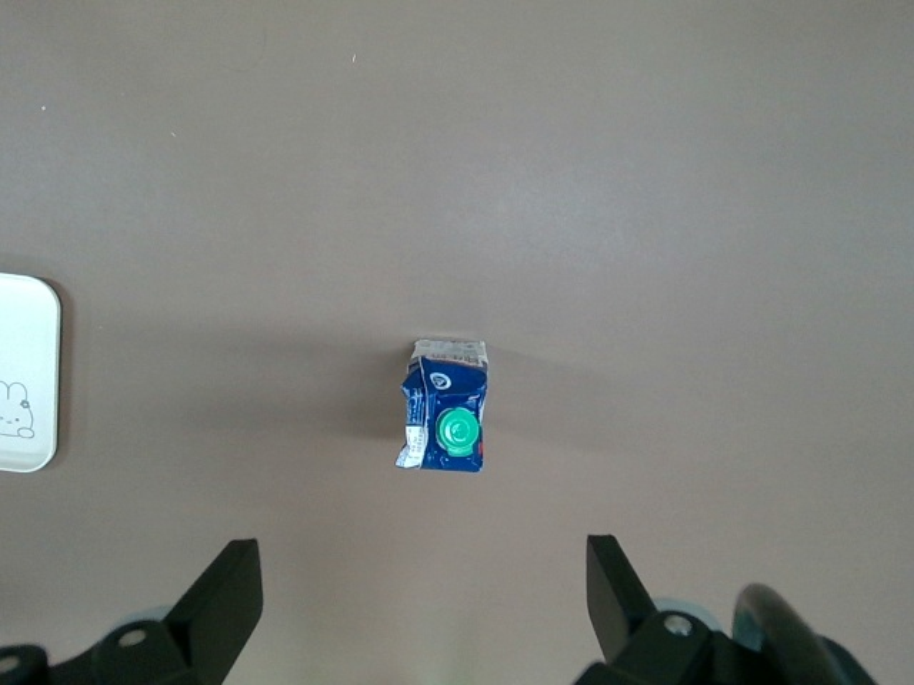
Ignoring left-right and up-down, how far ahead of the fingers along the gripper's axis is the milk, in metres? 0.25
